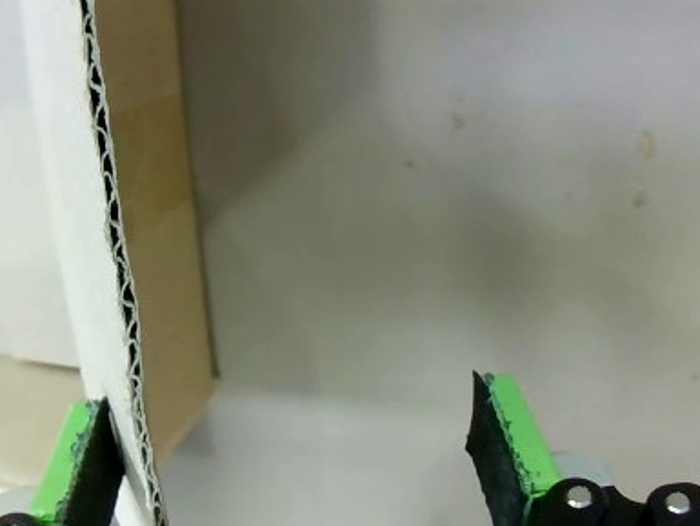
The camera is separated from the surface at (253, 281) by 0.303 m.
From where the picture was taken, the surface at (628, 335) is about 0.270 m away.
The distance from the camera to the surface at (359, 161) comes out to 0.274 m.
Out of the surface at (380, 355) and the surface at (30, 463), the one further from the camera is the surface at (380, 355).
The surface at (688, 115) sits 0.236 m from the camera.
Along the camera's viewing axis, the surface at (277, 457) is 0.332 m out.
